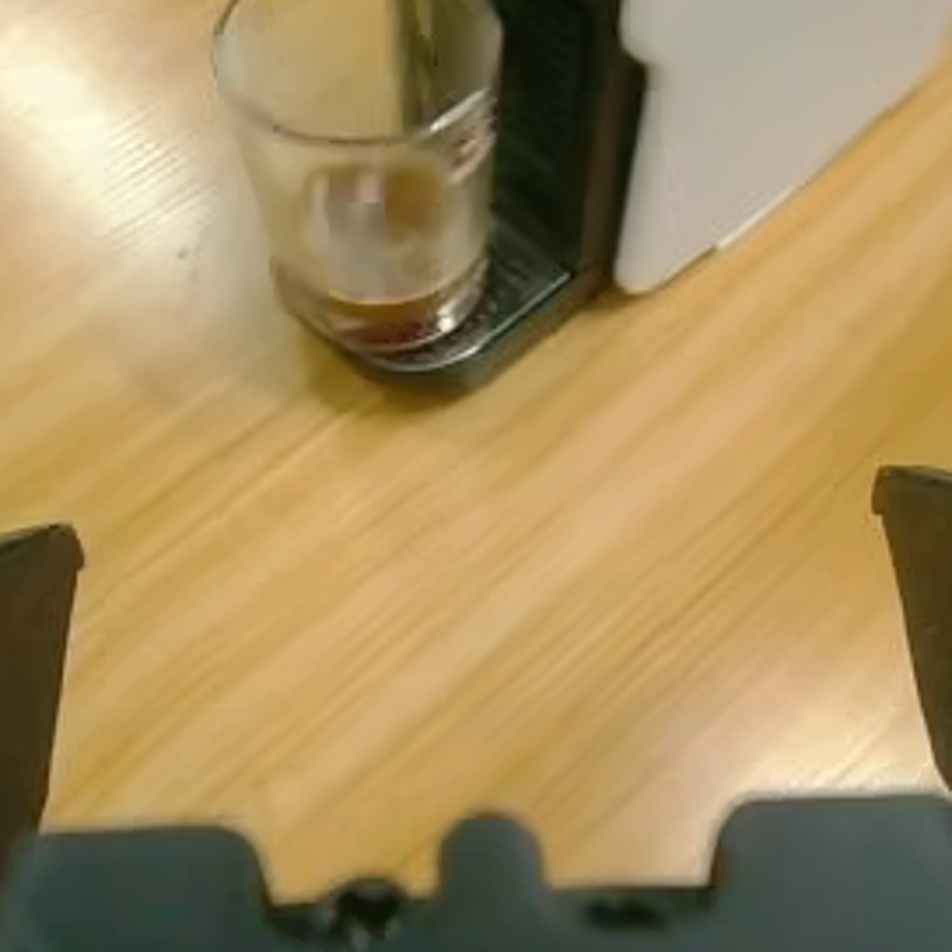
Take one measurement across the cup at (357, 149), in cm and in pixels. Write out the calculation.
Real size ≈ 6.5 cm
Opposite edges: (239, 141), (490, 158)
Apparent size = sqrt((490 - 239)^2 + (158 - 141)^2) = 252 px
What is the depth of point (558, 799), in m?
0.29
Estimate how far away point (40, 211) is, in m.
0.38
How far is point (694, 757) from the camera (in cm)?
29.9
